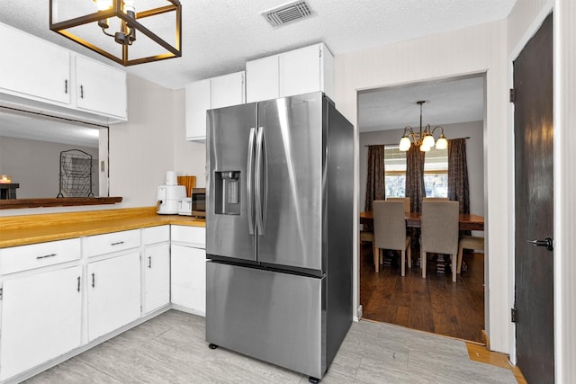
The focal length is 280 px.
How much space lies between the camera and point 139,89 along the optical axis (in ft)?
10.3

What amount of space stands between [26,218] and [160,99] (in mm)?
1856

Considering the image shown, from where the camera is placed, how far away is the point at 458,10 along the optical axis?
197cm

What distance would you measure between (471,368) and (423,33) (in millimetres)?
2491

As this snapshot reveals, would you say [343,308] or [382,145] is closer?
[343,308]

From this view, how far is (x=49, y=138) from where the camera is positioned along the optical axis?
2443 mm

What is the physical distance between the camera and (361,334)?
233 centimetres

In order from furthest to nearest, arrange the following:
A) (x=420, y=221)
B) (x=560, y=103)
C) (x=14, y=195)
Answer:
(x=420, y=221)
(x=14, y=195)
(x=560, y=103)

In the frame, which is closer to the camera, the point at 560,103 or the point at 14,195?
the point at 560,103

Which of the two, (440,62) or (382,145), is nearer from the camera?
(440,62)

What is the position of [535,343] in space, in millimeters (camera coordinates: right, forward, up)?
(1407, 1603, -858)

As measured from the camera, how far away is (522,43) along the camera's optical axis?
1758mm

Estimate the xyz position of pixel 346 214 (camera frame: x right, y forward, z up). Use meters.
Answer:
(0.47, 2.28, -0.18)

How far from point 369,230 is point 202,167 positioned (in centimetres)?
285

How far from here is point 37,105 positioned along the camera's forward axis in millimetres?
2309

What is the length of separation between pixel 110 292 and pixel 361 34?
2.84 m

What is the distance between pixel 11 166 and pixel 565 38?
11.5ft

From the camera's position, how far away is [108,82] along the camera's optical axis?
2.54 meters

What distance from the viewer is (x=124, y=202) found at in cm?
303

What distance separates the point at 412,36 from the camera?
2307mm

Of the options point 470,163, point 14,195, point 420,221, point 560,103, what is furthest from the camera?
point 470,163

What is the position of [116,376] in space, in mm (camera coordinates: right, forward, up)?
(-1103, 1817, -1187)

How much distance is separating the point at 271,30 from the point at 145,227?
6.39 ft
